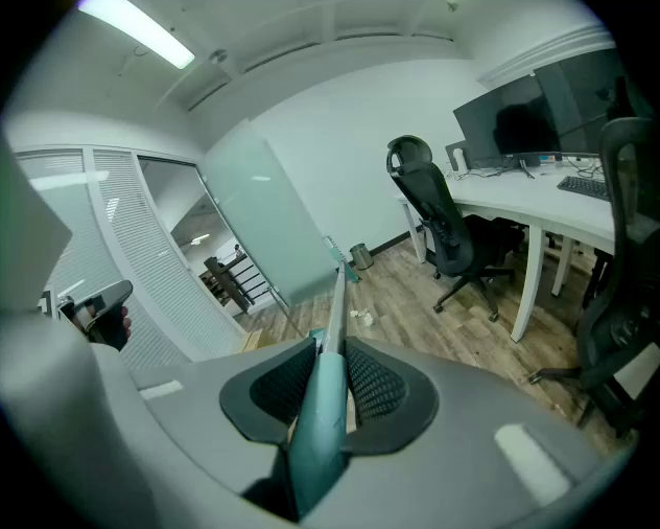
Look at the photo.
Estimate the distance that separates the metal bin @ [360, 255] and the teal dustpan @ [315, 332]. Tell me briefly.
Somewhere around 3.6 feet.
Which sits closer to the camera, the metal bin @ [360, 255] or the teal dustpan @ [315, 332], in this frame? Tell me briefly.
The teal dustpan is nearer the lens.
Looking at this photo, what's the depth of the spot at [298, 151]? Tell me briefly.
Approximately 5.5 feet.
